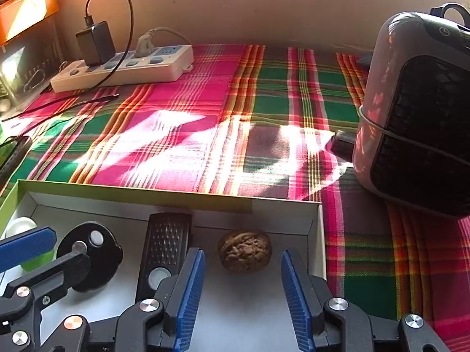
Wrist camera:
If the image were spun a whole turn in its own plane, would the black round fob lie to the left or right of the walnut?
Answer:
Left
If the camera were pointing due north, would the black round fob be east or west of the walnut?
Answer:
West
